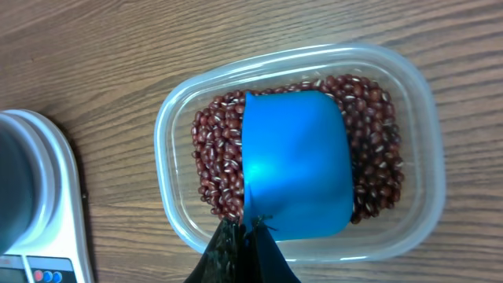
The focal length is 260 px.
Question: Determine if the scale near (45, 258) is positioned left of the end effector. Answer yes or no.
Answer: Yes

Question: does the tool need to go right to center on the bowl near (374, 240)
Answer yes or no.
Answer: Yes

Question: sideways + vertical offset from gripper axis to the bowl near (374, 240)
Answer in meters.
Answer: Right 0.068 meters, then down 0.035 meters

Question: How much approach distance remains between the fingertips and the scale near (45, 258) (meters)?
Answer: 0.122 meters

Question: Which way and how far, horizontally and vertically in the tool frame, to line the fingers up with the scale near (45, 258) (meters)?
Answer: Left 0.220 meters, then down 0.158 meters

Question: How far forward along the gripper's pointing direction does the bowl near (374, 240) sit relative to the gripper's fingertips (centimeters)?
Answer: 3.1 centimeters

